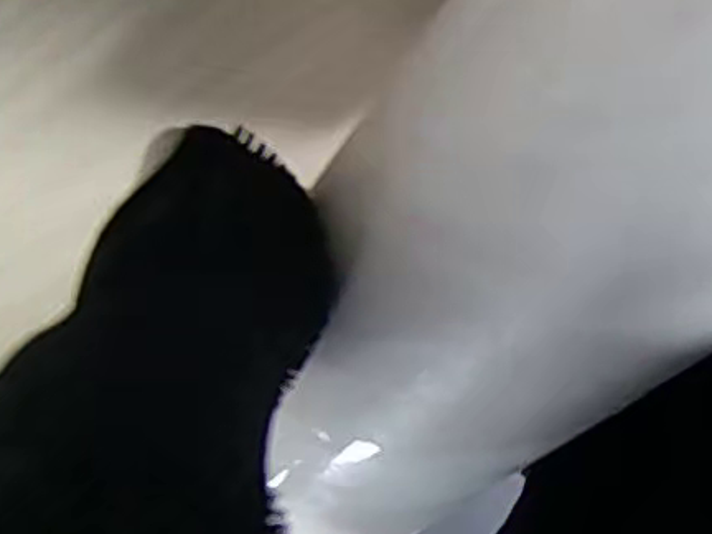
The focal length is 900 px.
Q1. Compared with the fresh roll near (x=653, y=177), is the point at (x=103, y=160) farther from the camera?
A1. yes

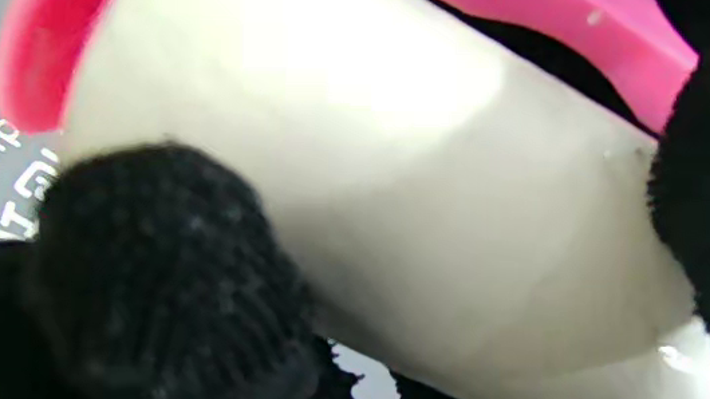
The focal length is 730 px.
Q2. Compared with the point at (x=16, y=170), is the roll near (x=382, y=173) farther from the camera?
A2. no

